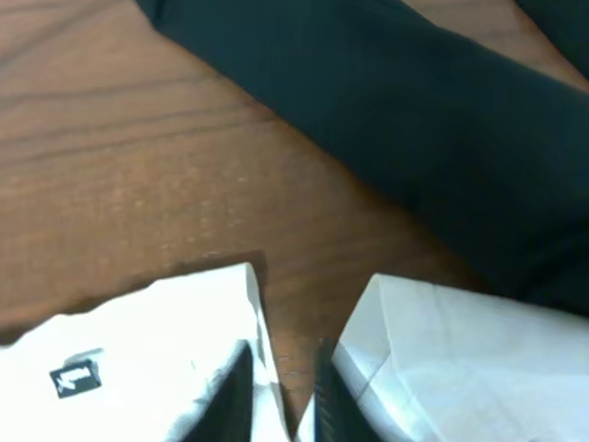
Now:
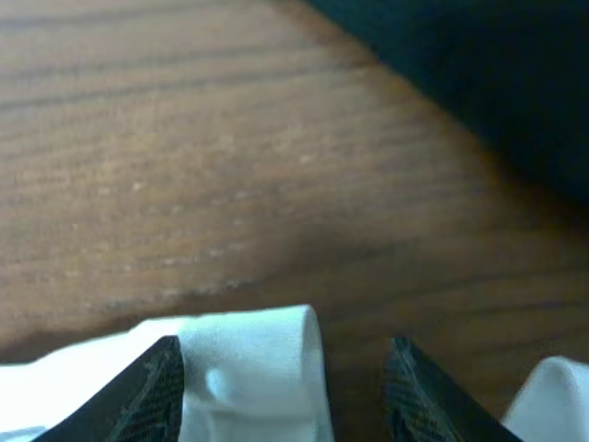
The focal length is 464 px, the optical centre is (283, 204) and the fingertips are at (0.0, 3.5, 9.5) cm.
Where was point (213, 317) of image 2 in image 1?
[195, 275]
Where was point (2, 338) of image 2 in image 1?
[62, 305]
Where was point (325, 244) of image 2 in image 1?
[256, 229]
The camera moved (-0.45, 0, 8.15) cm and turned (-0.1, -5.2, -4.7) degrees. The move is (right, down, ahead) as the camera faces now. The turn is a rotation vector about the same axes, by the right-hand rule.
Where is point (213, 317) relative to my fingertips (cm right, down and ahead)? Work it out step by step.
Match in image 1: (195, 275)
Lens distortion: small
Corrected for the turn = (195, 275) rotated by (0.1, 5.2, 4.7) degrees = (233, 268)
Disparity in y = 268 - 317 = -49 px
Pixels from centre = 268 - 204 = 64 px
Depth = (focal length * move down - pixels from centre * move ahead) / disparity = (464 * 0 - 64 * 8.15) / (-49) = (0 - 521.6) / (-49) = -521.6 / (-49) = 10.6 cm
Right of the camera = (x - centre x) * depth / focal length = (213 - 283) * 10.6 / 464 = -1.6 cm
Down from the camera = (y - centre y) * depth / focal length = (317 - 204) * 10.6 / 464 = 2.6 cm
From the fingertips = (right, down, depth) - fingertips = (-1.6, 2.6, 10.6) - (0.0, 3.5, 9.5) = (-1.6, -0.9, 1.1) cm
If I closed now, would that point be between the fingertips? maybe
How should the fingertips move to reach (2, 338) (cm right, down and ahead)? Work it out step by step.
Match in image 1: (62, 305)
Lens distortion: small
Corrected for the turn = (62, 305) rotated by (0.1, 5.2, 4.7) degrees = (105, 284)
Disparity in x = 105 - 2 = 103 px
Pixels from centre = 105 - 283 = -178 px
Depth = (focal length * move right - pixels from centre * move ahead) / disparity = (464 * (-0.45) - (-178) * 8.15) / 103 = (-208.8 - (-1450.7)) / 103 = 1241.9 / 103 = 12.1 cm
Right of the camera = (x - centre x) * depth / focal length = (2 - 283) * 12.1 / 464 = -7.3 cm
Down from the camera = (y - centre y) * depth / focal length = (338 - 204) * 12.1 / 464 = 3.5 cm
From the fingertips = (right, down, depth) - fingertips = (-7.3, 3.5, 12.1) - (0.0, 3.5, 9.5) = (-7.3, 0.0, 2.6) cm
If I closed now, would that point be between the fingertips? no
